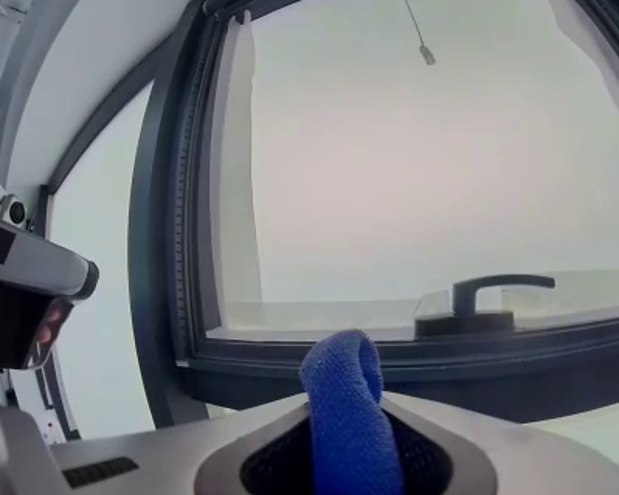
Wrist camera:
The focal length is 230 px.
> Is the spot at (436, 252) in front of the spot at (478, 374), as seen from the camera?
nope
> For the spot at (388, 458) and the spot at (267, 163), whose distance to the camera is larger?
spot at (267, 163)
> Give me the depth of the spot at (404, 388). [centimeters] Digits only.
19.8
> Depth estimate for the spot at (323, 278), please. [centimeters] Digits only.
33.5
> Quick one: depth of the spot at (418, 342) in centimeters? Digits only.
22.1
